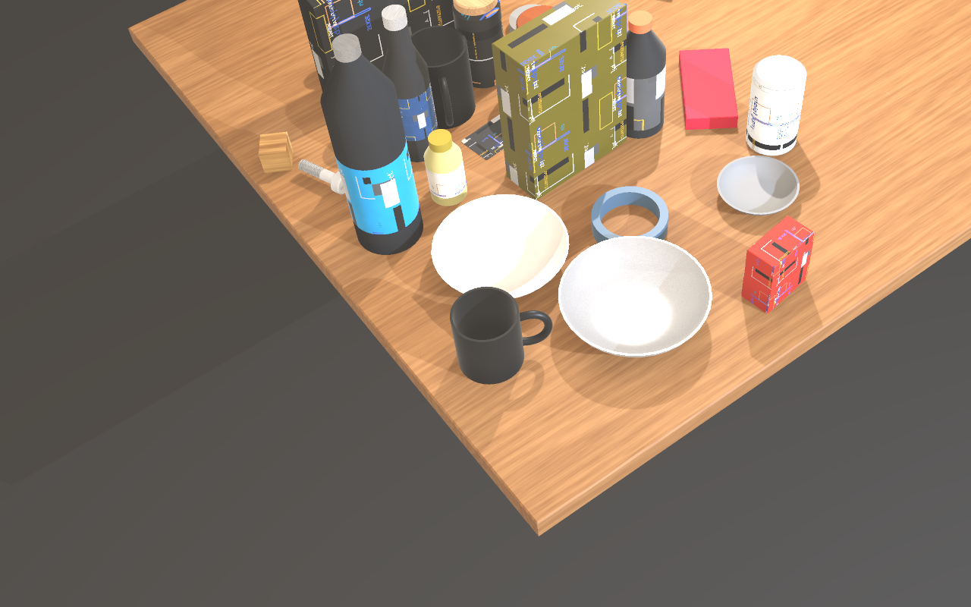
Depth estimate for the bottle located at <371, 151>, please.

1.36 m.

Depth estimate for the spot at pixel <642, 278>, please.

1.43 m.

Depth estimate for the box located at <708, 89>, please.

1.61 m.

